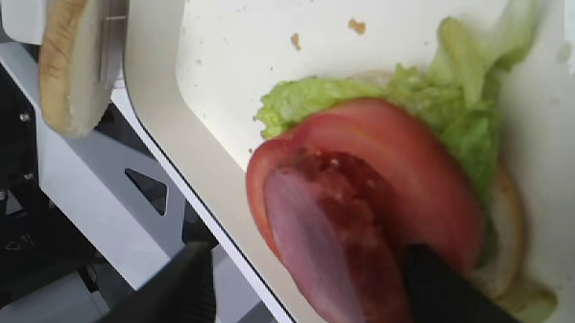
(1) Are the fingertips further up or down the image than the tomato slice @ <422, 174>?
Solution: down
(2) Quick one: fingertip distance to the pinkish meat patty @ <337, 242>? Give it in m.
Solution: approx. 0.016 m
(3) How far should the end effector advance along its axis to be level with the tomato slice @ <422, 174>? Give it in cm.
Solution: approx. 0.6 cm
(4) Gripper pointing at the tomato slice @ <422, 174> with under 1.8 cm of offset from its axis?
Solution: no
